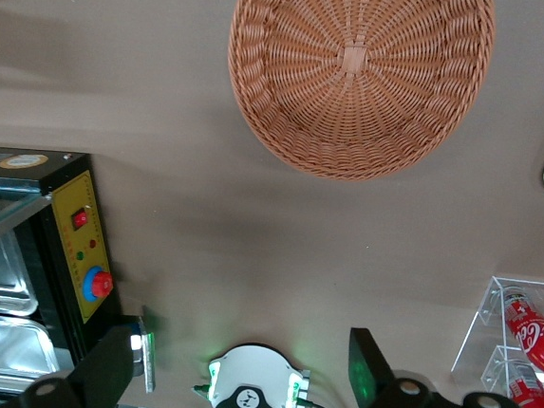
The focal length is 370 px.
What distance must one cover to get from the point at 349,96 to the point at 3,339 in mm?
666

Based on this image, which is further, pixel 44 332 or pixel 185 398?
pixel 185 398

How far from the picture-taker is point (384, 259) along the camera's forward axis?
0.586m

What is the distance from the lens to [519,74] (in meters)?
0.455

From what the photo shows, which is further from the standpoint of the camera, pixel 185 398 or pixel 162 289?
pixel 185 398

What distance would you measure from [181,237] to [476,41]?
19.21 inches

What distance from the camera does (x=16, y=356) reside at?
610 mm

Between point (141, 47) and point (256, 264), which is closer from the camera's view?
point (141, 47)

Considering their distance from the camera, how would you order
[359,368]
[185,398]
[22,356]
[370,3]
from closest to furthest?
[359,368]
[370,3]
[22,356]
[185,398]

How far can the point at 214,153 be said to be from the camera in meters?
0.545

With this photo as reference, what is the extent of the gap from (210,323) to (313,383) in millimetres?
244

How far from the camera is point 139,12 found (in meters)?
0.477

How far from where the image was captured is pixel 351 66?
1.544 ft

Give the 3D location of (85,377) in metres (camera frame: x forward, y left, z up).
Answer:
(0.111, 0.057, -0.053)

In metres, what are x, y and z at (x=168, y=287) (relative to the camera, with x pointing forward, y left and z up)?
(0.662, 0.188, -0.153)

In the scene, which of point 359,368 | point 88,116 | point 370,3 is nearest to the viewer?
point 359,368

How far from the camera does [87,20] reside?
0.488 metres

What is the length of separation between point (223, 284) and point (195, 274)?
53 mm

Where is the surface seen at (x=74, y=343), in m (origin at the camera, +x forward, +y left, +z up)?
(0.570, 0.312, -0.220)

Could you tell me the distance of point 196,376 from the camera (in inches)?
29.68

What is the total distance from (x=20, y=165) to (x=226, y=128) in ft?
0.947

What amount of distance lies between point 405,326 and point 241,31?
1.755 ft

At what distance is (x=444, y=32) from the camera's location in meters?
0.432
